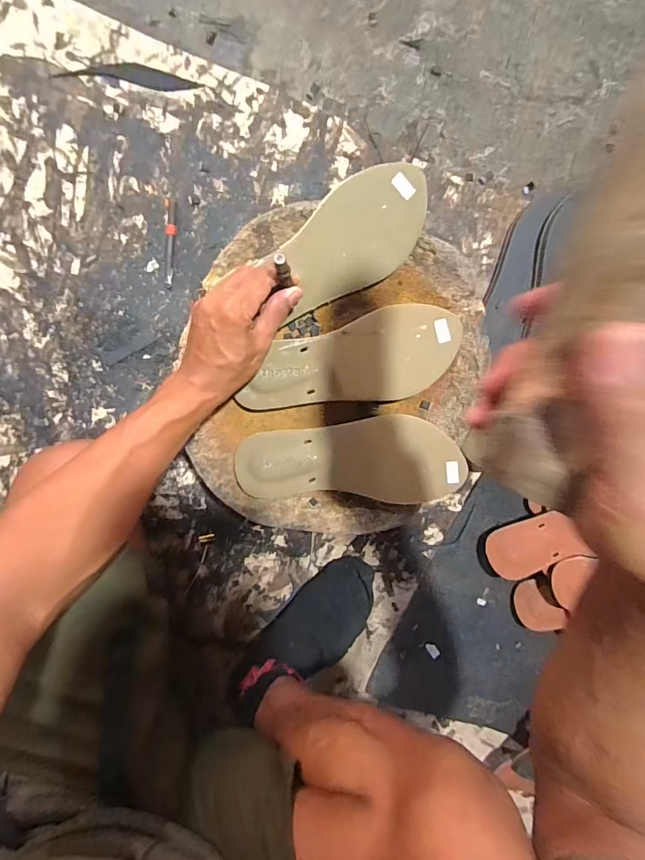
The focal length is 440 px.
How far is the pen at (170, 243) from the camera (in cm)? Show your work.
Edges: (170, 197), (170, 289)
Physical size across the view ≈ 10.8 cm
Size in the image = 289 − 197 = 92 px
Depth = focal length × physical size ÷ size in the image = 440 × 10.8 ÷ 92 = 51.7 cm
